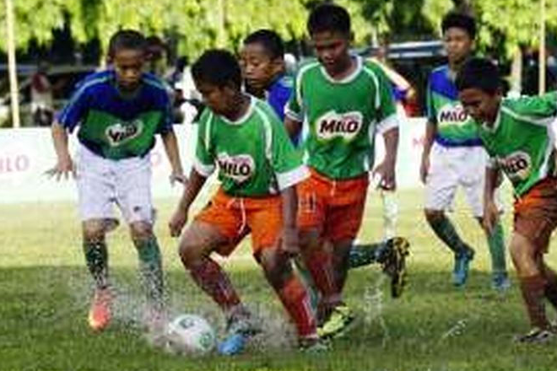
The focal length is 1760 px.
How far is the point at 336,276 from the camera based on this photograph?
9.93 metres

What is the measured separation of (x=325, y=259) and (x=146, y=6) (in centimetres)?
2620

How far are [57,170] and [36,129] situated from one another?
1519 centimetres

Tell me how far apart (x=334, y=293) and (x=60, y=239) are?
9.00 meters

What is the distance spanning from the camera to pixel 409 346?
926cm

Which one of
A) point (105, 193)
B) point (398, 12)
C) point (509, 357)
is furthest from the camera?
point (398, 12)

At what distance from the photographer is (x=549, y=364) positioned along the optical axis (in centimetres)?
847

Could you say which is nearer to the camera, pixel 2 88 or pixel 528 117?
pixel 528 117

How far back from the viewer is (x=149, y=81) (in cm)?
1055

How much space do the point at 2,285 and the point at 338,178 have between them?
14.3ft

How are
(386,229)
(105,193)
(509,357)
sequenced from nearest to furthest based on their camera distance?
(509,357) < (105,193) < (386,229)

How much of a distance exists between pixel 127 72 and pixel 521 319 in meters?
2.75

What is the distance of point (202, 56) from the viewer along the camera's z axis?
8881 millimetres

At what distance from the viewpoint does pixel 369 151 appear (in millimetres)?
10088

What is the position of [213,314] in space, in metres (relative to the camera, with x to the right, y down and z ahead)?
(-0.41, 0.80, 10.98)

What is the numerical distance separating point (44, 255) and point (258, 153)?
7.79 meters

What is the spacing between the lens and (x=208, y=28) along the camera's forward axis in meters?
36.2

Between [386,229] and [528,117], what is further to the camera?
[386,229]

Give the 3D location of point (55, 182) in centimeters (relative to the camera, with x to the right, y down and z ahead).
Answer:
(-322, -4, 2533)

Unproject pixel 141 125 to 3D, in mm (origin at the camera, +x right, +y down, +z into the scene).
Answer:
(-835, -368, 10708)

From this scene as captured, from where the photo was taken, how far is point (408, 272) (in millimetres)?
13590

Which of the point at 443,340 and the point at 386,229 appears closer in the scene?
the point at 443,340

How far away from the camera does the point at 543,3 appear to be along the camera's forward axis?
1332 inches
